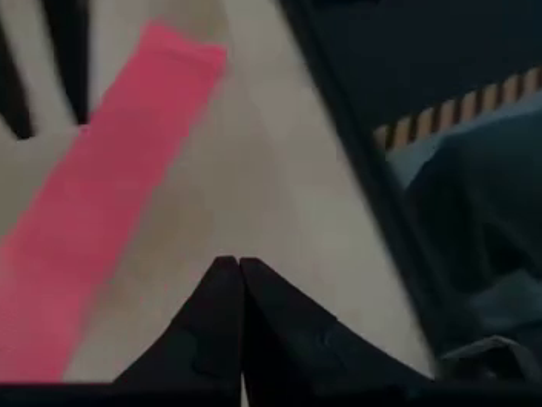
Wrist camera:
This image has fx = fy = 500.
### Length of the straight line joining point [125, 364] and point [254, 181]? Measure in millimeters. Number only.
101

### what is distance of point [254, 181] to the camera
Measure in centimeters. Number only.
24.0

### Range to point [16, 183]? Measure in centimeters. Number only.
22.1

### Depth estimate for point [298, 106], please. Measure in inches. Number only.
10.4

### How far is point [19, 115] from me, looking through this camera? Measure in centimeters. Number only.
14.1

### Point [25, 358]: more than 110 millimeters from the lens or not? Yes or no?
Yes.

